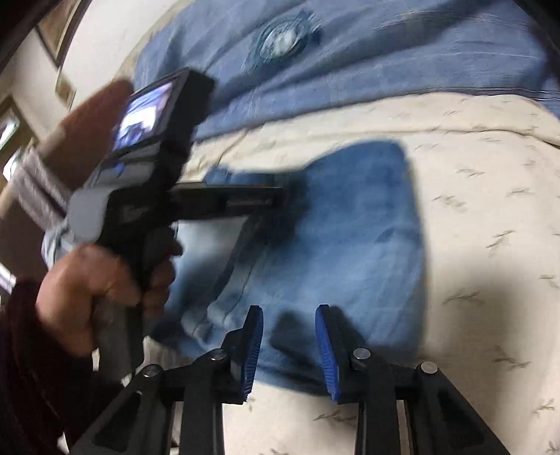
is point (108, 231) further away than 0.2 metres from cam no
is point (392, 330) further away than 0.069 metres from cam yes
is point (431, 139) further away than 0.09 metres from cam yes
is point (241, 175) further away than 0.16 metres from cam yes
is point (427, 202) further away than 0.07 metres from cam yes
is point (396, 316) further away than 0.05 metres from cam yes
